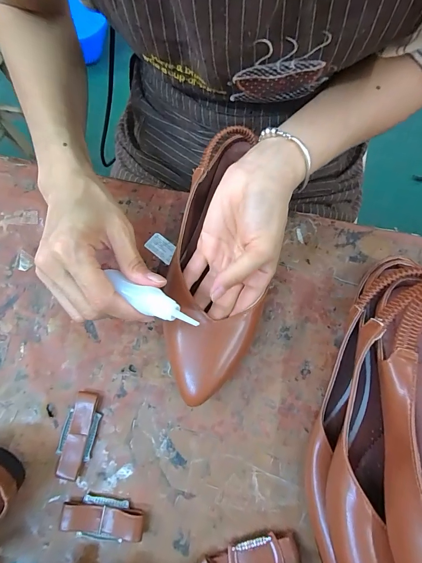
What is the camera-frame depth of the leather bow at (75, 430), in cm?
26.4
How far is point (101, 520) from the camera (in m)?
0.239
